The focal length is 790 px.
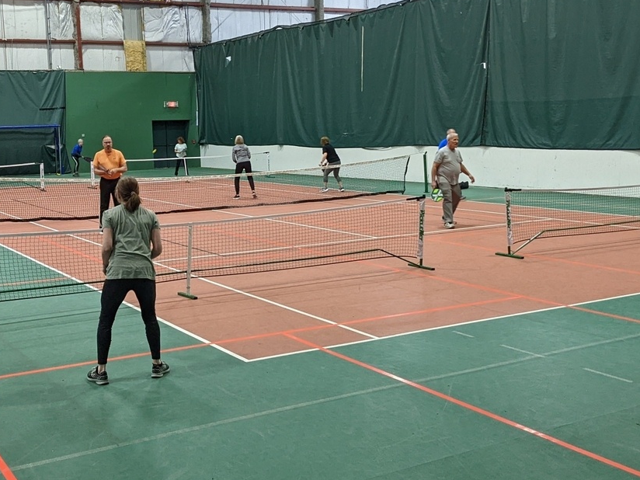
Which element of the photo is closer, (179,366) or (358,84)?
(179,366)

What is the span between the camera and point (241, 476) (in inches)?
202

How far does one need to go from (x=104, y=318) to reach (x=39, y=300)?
3.75m

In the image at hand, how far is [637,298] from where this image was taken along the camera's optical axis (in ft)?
33.3

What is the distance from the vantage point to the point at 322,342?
8.23 meters

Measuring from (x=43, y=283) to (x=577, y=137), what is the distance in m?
17.2

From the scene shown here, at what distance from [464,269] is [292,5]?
100 feet

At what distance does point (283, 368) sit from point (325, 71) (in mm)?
26834

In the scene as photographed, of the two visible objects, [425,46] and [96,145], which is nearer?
[425,46]

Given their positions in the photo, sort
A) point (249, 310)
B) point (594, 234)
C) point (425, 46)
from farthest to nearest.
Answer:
1. point (425, 46)
2. point (594, 234)
3. point (249, 310)

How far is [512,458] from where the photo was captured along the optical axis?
215 inches

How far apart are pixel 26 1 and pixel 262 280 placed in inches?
1132

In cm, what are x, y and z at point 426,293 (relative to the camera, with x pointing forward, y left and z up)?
(1052, -139, -71)

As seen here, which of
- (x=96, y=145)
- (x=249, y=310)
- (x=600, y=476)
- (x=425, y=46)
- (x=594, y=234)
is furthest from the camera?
(x=96, y=145)

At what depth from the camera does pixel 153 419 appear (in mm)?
6077

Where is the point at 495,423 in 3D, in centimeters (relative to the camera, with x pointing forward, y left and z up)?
(607, -133, -140)

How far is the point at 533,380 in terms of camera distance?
7048 mm

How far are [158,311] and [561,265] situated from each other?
6.43 metres

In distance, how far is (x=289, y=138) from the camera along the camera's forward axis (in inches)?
1388

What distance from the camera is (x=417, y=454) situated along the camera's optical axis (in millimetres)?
5494

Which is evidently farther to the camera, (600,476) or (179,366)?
(179,366)

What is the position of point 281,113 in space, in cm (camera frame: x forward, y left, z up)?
(3555, 174, 565)

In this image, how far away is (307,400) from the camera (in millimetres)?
6533
